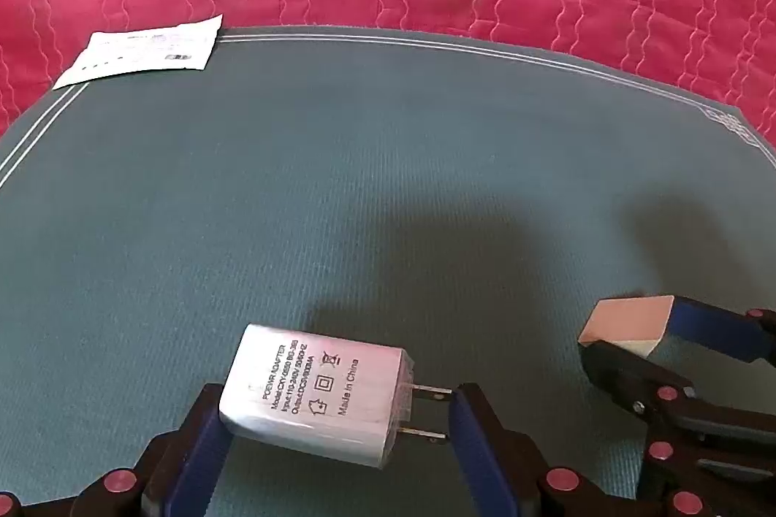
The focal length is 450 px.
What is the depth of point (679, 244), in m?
0.213
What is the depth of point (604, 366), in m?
0.144
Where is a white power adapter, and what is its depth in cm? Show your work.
Position in the image: (335, 398)
Edge pixels: (306, 451), (328, 337)
Size in the image = sqrt((328 - 306)**2 + (451 - 337)**2) = 116 px
True size ~ 2.9 cm
Depth = focal length * true size / size in the image = 450 * 2.9 / 116 = 11.2 cm
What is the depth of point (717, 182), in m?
0.266
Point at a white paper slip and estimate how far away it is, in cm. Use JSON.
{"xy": [185, 45], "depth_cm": 34.4}
